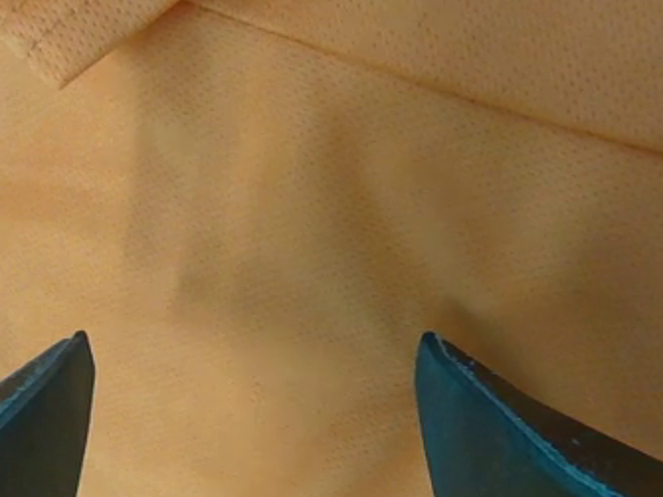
Is the surface at <244, 171> out past 20 cm from the camera?
Answer:
no
How far is the surface at <568, 492> from where the picture was taken in centimeters?
Answer:
around 8.1 cm
Estimate the distance from the camera to the surface at <479, 181>. In centimeters, please.
Answer:
around 14.2 cm
